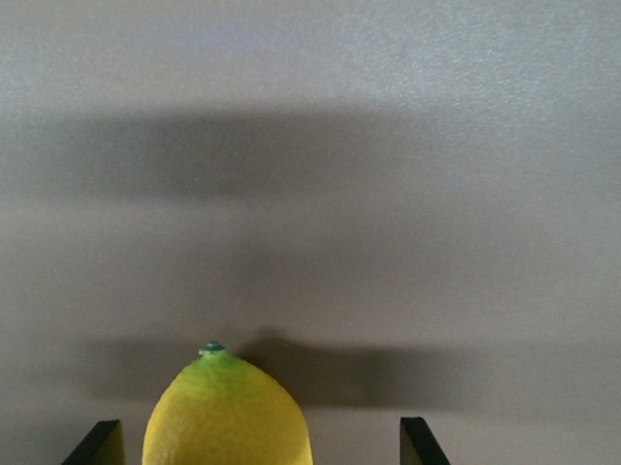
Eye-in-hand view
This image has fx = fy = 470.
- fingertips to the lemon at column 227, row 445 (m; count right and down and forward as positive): [-0.011, +0.002, -0.009]
